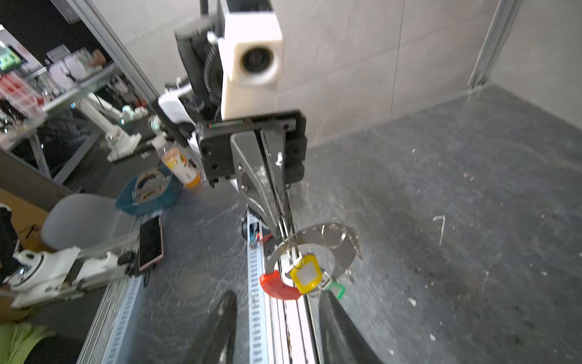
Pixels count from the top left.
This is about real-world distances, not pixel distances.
Measure the straight-line distance from the point at (197, 234) to the point at (449, 23). Tell me briefly. Somewhere around 94.2 cm.
For this image, determine the depth of the point at (449, 23). Tell me briefly. Estimated at 58.9 cm.
Tell me the distance from the viewpoint to the point at (232, 309). Answer in a sentence. I'd estimate 8.4 cm.
How far is the point at (197, 234) from where the picture was taken? Answer in a sentence. The point at (197, 234) sits about 62.8 cm away.
Pick the farther one: the point at (381, 343) or the point at (218, 214). Tell me briefly. The point at (218, 214), by depth.
At what distance from the camera does the point at (499, 301) appear? Answer in a sentence. The depth is 34.6 cm.
